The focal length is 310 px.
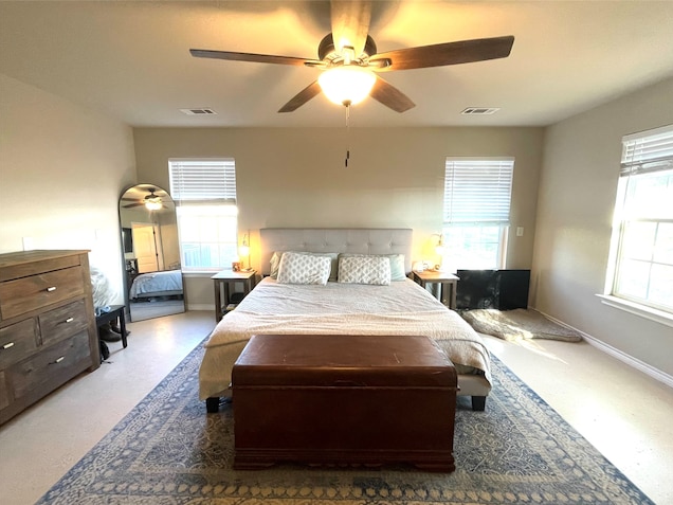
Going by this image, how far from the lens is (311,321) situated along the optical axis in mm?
2268

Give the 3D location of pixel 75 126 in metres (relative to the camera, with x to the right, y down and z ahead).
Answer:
(-2.61, -1.26, 3.07)

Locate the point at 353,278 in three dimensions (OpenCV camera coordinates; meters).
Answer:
(0.20, 0.30, 3.52)

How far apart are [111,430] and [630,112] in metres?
4.85

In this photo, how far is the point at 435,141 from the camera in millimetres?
3985

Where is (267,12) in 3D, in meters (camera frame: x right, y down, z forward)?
(-0.38, -1.30, 1.66)

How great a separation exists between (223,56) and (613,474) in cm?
305

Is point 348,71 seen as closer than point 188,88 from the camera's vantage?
Yes

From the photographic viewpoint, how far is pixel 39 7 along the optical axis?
1.65 metres

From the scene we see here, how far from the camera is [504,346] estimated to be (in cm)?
317

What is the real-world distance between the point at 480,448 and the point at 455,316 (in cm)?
89

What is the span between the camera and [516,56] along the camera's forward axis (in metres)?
2.13

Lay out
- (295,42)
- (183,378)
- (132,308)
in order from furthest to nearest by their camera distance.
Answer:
(132,308)
(183,378)
(295,42)

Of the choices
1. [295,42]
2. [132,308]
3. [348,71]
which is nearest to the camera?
[348,71]

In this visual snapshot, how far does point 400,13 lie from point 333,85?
53 centimetres

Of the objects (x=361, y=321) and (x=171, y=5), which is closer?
(x=171, y=5)

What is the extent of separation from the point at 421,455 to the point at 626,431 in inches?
56.5

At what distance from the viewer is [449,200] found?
13.5ft

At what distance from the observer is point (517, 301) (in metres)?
4.14

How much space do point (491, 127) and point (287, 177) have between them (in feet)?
8.93

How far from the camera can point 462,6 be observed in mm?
1624

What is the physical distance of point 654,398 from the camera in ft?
7.52

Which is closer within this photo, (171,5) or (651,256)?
(171,5)
